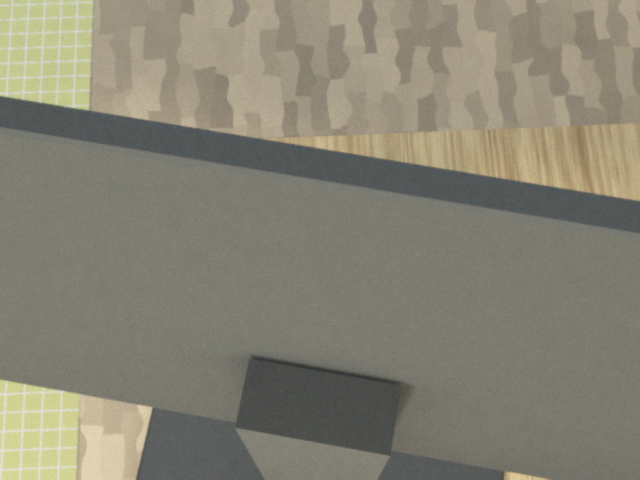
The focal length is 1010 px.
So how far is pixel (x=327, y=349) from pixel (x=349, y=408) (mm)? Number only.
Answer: 35
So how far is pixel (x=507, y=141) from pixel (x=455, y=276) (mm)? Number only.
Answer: 477
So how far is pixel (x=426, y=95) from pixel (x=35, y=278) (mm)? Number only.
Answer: 441
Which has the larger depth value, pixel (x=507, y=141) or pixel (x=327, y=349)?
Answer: pixel (x=507, y=141)
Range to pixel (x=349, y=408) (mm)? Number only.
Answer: 356
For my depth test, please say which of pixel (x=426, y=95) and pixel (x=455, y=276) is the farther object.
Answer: pixel (x=426, y=95)
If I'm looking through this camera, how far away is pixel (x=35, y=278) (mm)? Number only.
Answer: 310
